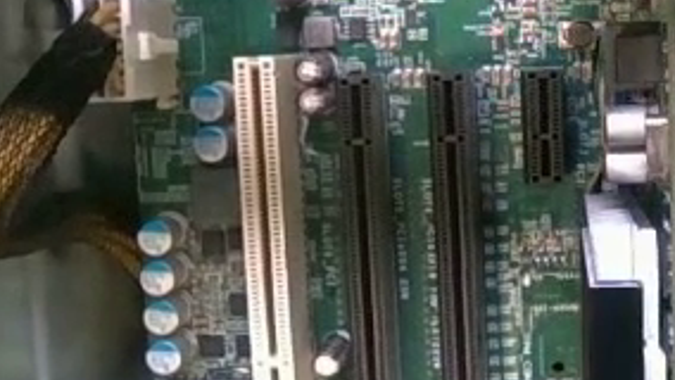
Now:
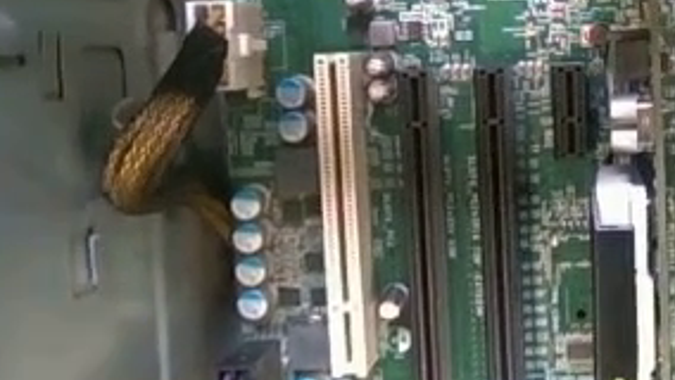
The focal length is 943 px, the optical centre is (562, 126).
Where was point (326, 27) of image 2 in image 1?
[252, 24]
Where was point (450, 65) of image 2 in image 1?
[401, 70]
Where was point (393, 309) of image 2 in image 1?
[330, 364]
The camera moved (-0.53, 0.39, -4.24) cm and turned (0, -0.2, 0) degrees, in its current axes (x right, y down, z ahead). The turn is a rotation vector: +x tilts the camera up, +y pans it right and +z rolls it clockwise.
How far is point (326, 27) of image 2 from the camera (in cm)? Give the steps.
Match in image 1: (252, 24)
Lens distortion: small
Without the rotation = (252, 24) rotated by (0, 0.2, 0) degrees = (256, 24)
Disparity in x = 256 - 326 = -70 px
Pixels from centre = 256 - 562 = -306 px
Depth = (focal length × move right - pixels from centre × move ahead) / disparity = (943 × (-0.53) - (-306) × (-4.24)) / (-70) = (-499.79 - 1297.44) / (-70) = -1797.23 / (-70) = 25.7 cm
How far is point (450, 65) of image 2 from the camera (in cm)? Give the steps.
Match in image 1: (401, 70)
Lens distortion: small
Without the rotation = (401, 70) rotated by (0, 0.2, 0) degrees = (404, 70)
Disparity in x = 404 - 450 = -46 px
Pixels from centre = 404 - 562 = -158 px
Depth = (focal length × move right - pixels from centre × move ahead) / disparity = (943 × (-0.53) - (-158) × (-4.24)) / (-46) = (-499.79 - 669.92) / (-46) = -1169.71 / (-46) = 25.4 cm
